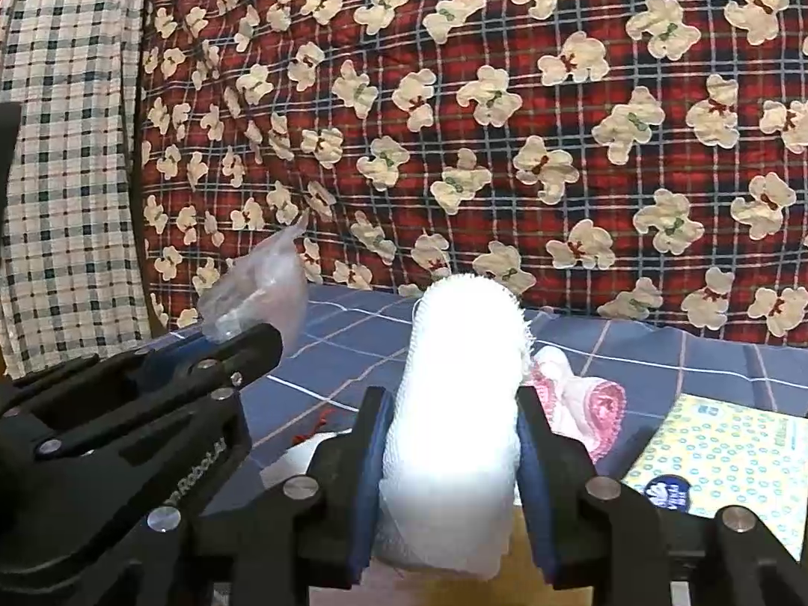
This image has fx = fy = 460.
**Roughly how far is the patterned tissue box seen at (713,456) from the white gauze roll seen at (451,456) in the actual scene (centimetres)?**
~16.1 centimetres

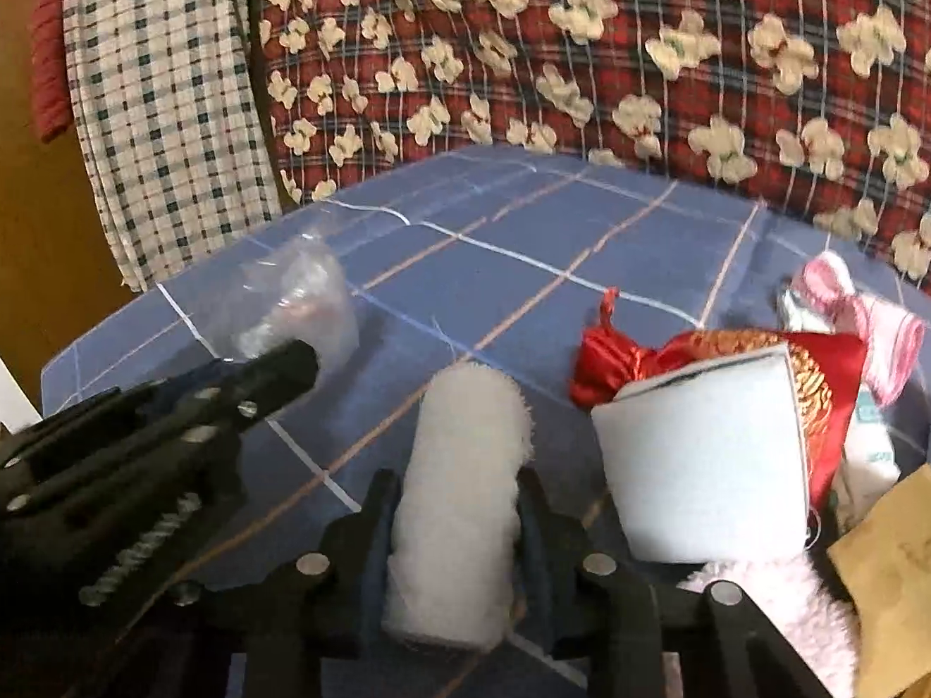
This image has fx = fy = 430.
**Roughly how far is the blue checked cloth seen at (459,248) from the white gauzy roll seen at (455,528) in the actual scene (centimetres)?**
~22.9 centimetres

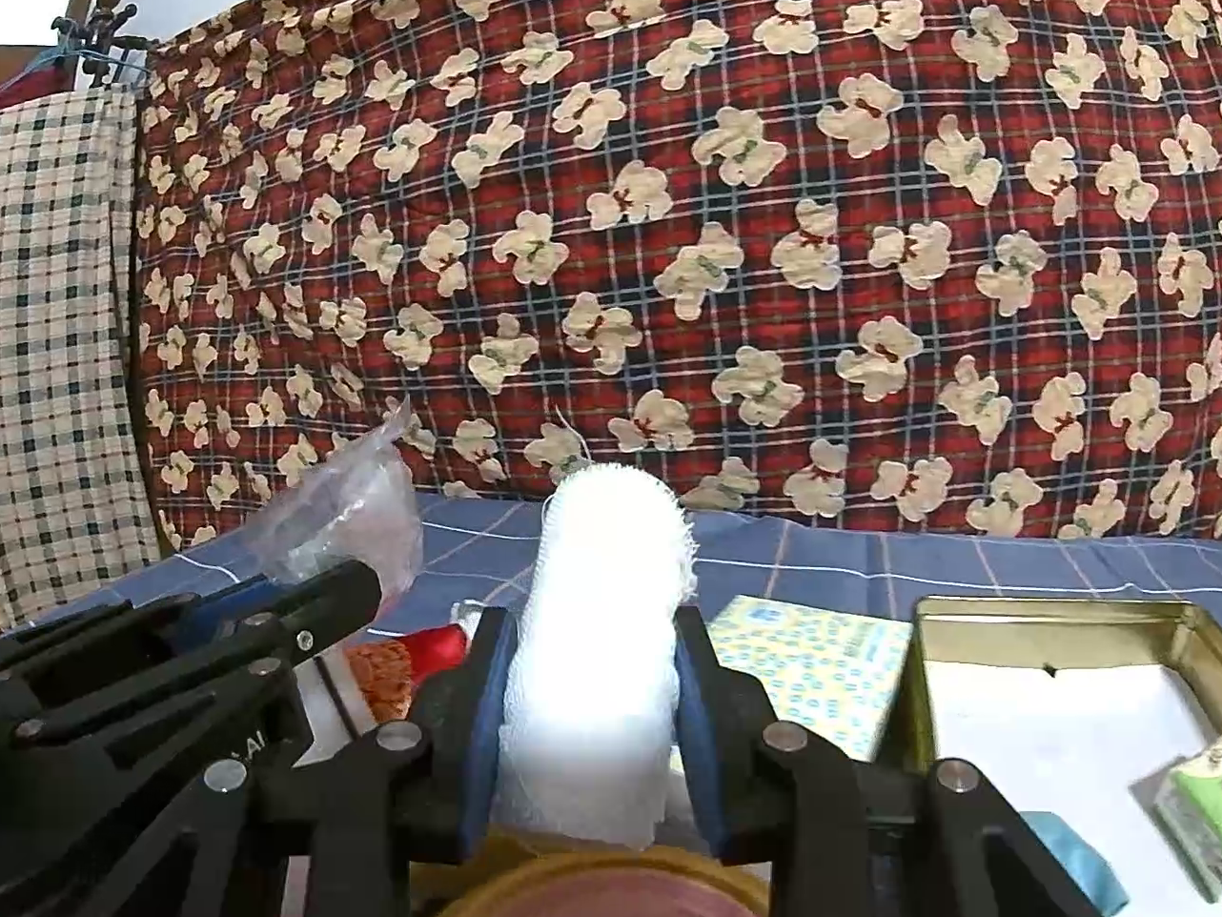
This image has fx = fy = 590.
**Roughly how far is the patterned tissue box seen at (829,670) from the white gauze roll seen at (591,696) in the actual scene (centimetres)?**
~15.1 centimetres

